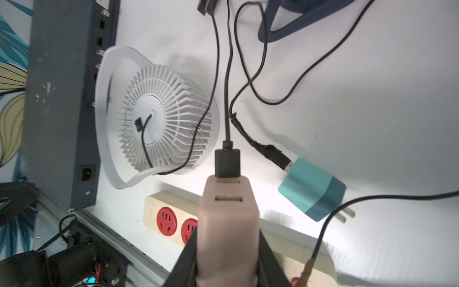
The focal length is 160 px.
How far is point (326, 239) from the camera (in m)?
0.169
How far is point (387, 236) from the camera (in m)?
0.148
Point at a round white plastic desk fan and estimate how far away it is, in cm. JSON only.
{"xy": [163, 95], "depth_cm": 18.4}
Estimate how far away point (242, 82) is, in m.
0.207
